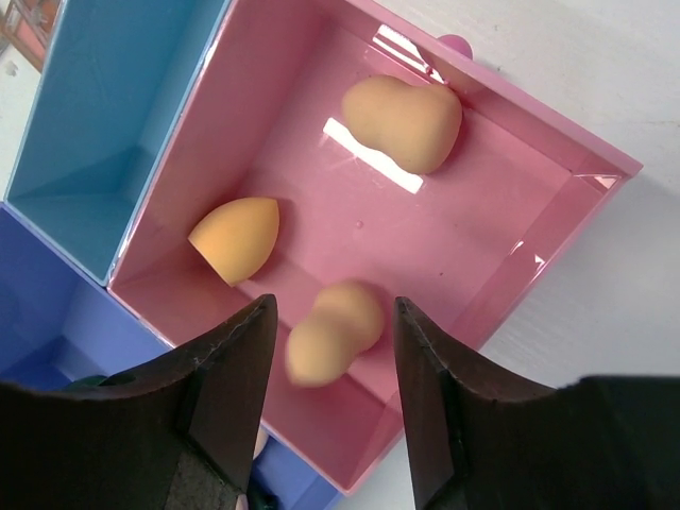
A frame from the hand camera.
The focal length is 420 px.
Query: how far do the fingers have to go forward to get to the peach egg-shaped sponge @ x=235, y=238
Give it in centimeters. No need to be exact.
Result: 6 cm
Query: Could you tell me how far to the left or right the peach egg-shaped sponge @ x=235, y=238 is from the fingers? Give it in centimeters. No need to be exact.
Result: 5 cm to the left
